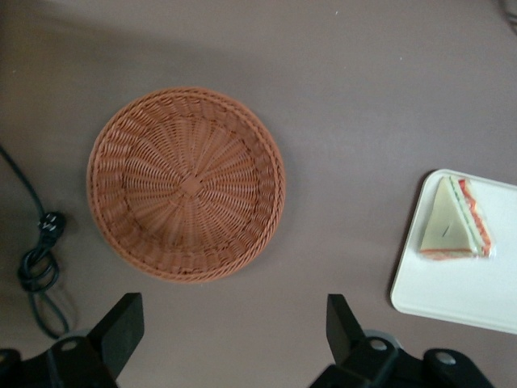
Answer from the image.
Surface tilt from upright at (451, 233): 2 deg
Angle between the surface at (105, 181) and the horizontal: 55 deg
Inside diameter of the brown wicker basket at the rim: 27.5 cm
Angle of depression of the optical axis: 82 deg
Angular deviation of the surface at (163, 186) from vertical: 90 deg
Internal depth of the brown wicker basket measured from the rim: 4.6 cm
